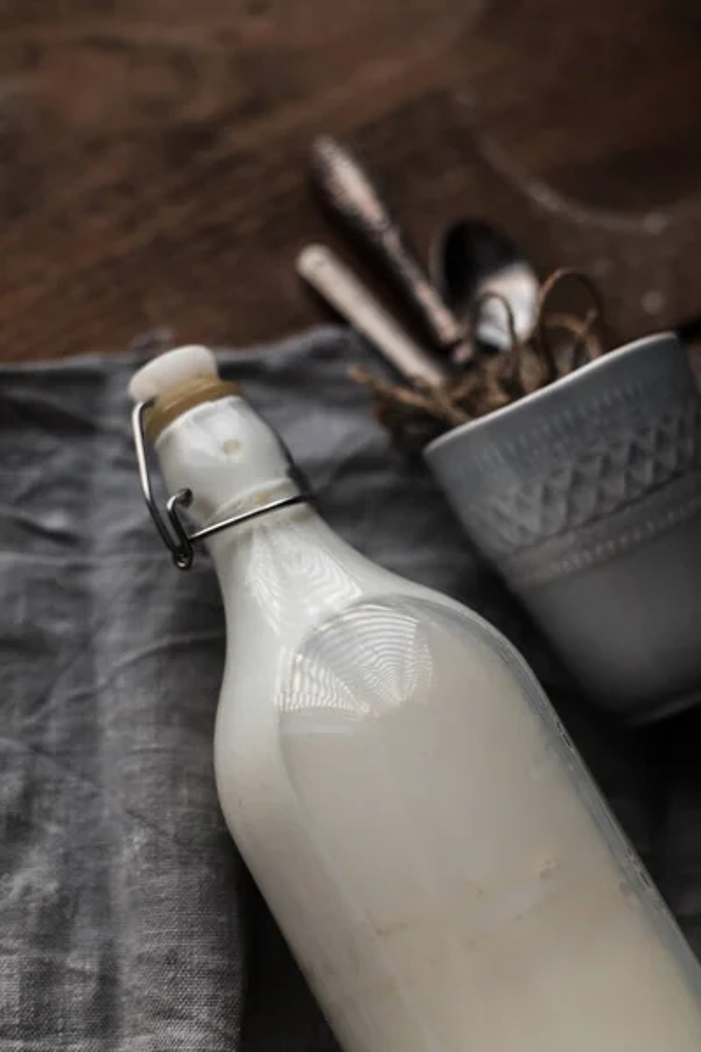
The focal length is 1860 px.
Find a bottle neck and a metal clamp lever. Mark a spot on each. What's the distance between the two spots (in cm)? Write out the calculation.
Bottle neck: pixel (223, 460), depth ≈ 48.9 cm
Metal clamp lever: pixel (184, 500), depth ≈ 49.5 cm
Gap in the image plane ≈ 1.5 cm
Depth gap = 49.5 − 48.9 = 0.6 cm
Straight-line distance = √(gap in the image plane² + depth gap²) = √(1.5² + 0.6²) = 1.6 cm
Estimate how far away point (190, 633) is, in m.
0.530
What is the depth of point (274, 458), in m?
0.497
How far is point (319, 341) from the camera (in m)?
0.592
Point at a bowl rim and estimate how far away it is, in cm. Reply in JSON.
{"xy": [554, 386], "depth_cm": 51.5}
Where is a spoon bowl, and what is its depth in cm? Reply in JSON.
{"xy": [486, 281], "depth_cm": 61.0}
